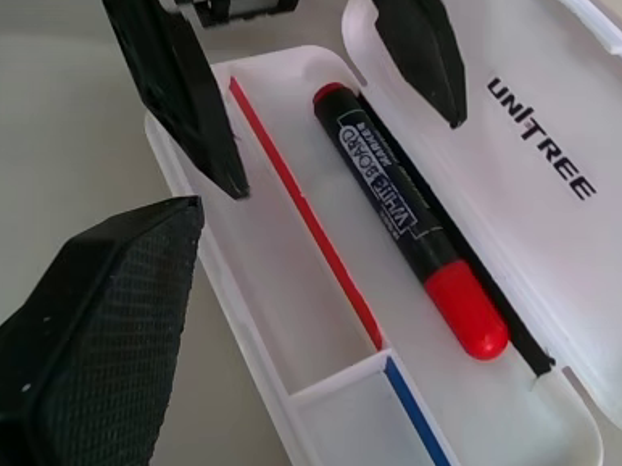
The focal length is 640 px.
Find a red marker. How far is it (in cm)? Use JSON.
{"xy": [472, 320], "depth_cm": 22.1}
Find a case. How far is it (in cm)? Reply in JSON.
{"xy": [419, 442], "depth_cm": 20.6}
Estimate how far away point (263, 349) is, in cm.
19.7
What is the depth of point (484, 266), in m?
0.237
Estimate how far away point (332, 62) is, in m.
0.292
